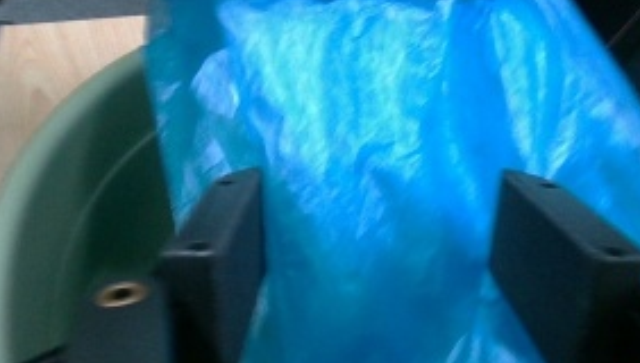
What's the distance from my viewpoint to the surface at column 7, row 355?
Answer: 10.1 centimetres
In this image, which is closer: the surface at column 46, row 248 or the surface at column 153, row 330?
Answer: the surface at column 153, row 330
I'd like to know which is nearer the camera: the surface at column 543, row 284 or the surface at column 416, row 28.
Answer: the surface at column 543, row 284
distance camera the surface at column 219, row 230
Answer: 7.7 centimetres
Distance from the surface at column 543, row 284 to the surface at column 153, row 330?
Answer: 5.8 centimetres
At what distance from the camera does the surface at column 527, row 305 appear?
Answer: 8.2 centimetres
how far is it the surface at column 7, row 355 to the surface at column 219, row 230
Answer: 6.1 centimetres
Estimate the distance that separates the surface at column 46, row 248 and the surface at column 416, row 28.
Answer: 11.2 centimetres
